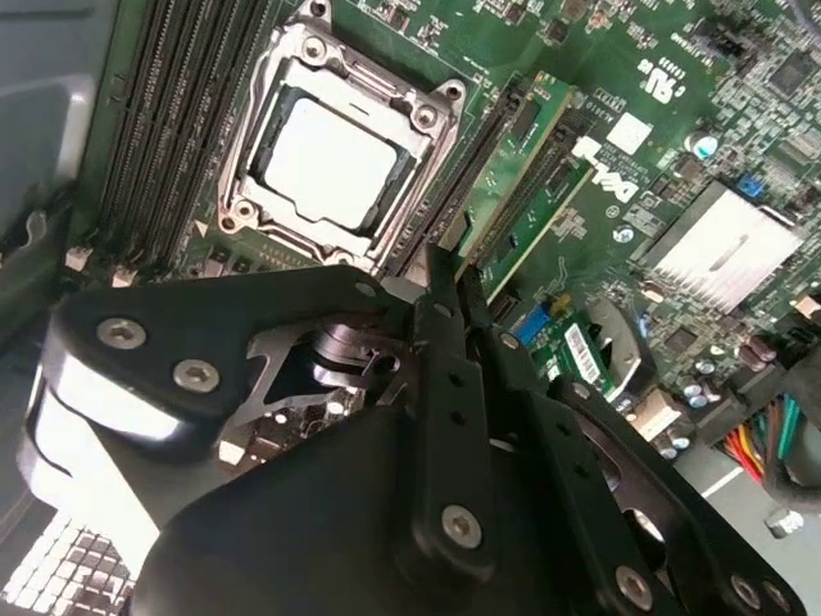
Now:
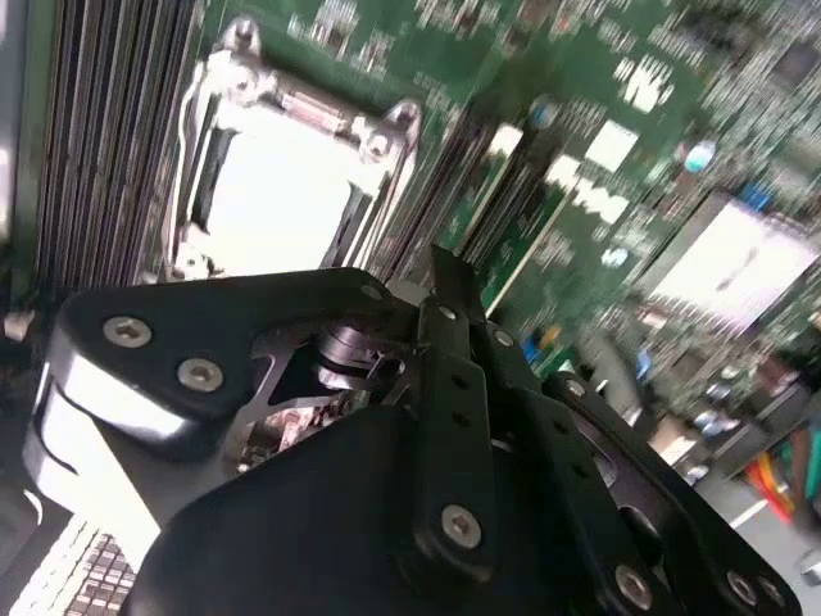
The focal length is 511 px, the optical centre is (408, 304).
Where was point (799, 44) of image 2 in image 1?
[799, 52]
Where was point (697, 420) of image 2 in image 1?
[684, 392]
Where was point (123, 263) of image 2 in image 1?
[180, 208]
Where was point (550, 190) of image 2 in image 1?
[576, 164]
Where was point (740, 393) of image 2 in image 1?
[725, 370]
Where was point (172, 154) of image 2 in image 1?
[239, 109]
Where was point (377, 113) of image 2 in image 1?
[427, 89]
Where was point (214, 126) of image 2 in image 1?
[282, 86]
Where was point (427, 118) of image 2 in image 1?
[471, 95]
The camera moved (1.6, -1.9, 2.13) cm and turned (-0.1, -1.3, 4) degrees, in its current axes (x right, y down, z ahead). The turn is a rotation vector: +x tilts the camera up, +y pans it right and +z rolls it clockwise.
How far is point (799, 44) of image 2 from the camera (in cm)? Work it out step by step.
Match in image 1: (799, 52)
Lens distortion: small
Without the rotation = (799, 52) rotated by (0.1, 1.3, -4) degrees = (799, 19)
Shift in y = 19 - 44 = -25 px
Pixels from centre = 19 - 304 = -285 px
Depth = (focal length * move down - pixels from centre * move ahead) / shift = (511 * (-1.9) - (-285) * 2.13) / (-25) = (-970.9 - (-607.05)) / (-25) = -363.85 / (-25) = 14.6 cm
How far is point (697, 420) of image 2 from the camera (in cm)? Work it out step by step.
Match in image 1: (684, 392)
Lens distortion: small
Without the rotation = (684, 392) rotated by (0.1, 1.3, -4) degrees = (705, 372)
Shift in y = 372 - 420 = -48 px
Pixels from centre = 372 - 304 = 68 px
Depth = (focal length * move down - pixels from centre * move ahead) / shift = (511 * (-1.9) - 68 * 2.13) / (-48) = (-970.9 - 144.84) / (-48) = -1115.74 / (-48) = 23.2 cm
